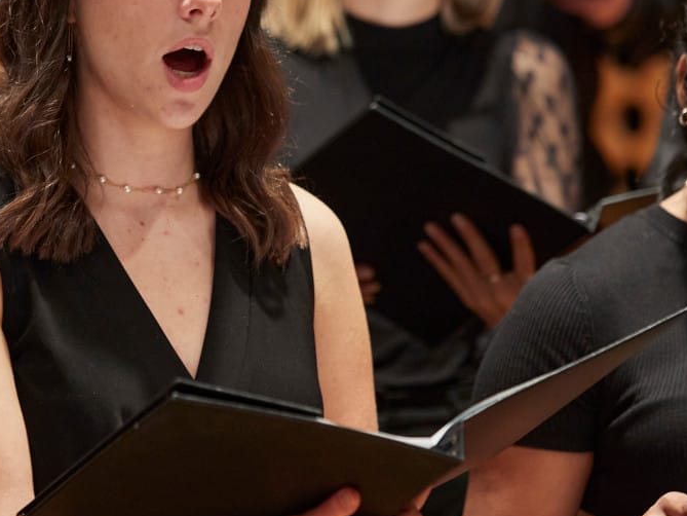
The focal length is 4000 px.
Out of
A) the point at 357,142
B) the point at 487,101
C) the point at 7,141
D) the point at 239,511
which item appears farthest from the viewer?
the point at 487,101

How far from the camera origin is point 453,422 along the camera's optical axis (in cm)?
330

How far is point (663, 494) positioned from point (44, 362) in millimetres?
621

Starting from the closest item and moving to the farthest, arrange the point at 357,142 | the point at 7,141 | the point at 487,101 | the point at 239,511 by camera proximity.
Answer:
1. the point at 239,511
2. the point at 7,141
3. the point at 357,142
4. the point at 487,101

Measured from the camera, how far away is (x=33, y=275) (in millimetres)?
3886

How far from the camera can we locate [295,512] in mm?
3373

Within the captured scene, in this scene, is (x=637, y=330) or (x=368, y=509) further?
(x=637, y=330)

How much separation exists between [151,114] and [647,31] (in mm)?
2574

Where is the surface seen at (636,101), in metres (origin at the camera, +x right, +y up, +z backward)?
(0.58, 0.31, -7.98)

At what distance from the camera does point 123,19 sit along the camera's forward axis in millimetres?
3992

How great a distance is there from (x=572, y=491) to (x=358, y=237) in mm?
909

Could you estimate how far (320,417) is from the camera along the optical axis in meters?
3.12

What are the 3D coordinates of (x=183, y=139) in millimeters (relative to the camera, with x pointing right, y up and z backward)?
(-167, 124, -4168)

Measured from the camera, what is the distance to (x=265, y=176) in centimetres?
422

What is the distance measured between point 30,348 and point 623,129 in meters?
4.26

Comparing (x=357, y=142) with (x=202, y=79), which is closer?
(x=202, y=79)

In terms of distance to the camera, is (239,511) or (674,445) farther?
(674,445)

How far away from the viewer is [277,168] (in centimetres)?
431

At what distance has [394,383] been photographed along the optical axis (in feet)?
17.5

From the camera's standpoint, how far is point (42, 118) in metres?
4.02

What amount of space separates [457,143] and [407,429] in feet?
1.27

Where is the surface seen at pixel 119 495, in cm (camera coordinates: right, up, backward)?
(-18, -19, -326)

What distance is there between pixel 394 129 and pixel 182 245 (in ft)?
2.28
